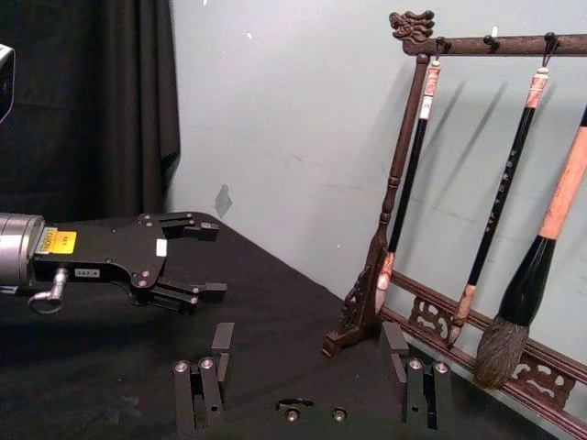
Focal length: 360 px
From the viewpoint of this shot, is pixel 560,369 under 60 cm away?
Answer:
Yep.
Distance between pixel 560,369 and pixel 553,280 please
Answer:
Around 8.4 cm, point to point.
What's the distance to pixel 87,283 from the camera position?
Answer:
The depth is 48.3 cm.
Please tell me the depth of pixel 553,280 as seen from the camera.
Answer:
33.0 cm, roughly.
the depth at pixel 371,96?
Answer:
Maybe 46.8 cm.
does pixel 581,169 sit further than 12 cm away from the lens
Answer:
Yep.
